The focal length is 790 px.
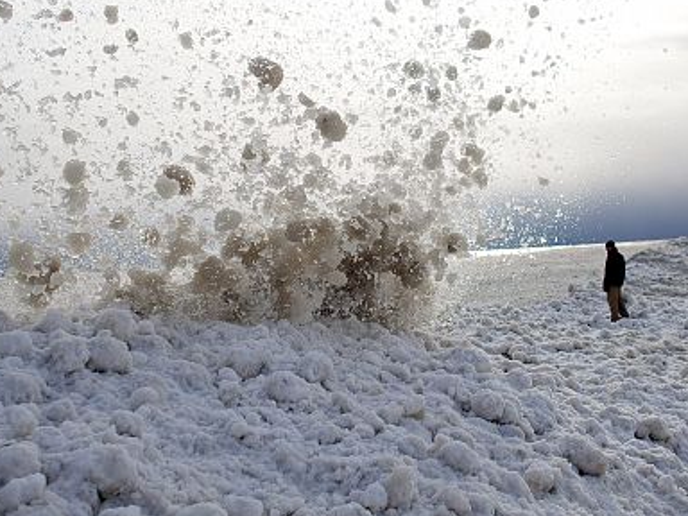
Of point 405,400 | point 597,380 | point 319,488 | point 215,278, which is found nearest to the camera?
point 319,488

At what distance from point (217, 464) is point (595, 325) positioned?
1031cm

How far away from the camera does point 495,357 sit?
296 inches

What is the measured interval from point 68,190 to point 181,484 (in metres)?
3.87

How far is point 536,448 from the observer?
5507 mm

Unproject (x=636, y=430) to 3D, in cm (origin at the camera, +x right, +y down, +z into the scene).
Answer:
(249, 147, 659)

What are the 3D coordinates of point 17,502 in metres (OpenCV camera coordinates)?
(-1.39, 1.04, 3.68)

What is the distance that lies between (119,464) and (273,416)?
4.11ft

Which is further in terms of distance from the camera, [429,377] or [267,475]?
[429,377]

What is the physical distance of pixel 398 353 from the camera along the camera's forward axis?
21.3 feet

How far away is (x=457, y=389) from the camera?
19.4ft

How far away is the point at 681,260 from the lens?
29.0m

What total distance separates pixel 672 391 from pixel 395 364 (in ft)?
12.5

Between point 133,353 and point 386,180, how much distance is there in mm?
3759

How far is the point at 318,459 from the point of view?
15.0 feet

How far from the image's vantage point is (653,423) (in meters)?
6.56

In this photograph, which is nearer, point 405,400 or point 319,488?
point 319,488

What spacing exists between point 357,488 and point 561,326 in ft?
29.2

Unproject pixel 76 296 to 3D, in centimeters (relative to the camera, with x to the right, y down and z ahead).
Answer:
(-229, 32, 720)

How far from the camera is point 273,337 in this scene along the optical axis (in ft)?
19.8

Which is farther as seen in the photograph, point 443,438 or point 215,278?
point 215,278

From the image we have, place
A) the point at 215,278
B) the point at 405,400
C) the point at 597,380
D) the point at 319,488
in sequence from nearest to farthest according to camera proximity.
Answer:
the point at 319,488, the point at 405,400, the point at 215,278, the point at 597,380

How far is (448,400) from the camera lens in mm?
5737
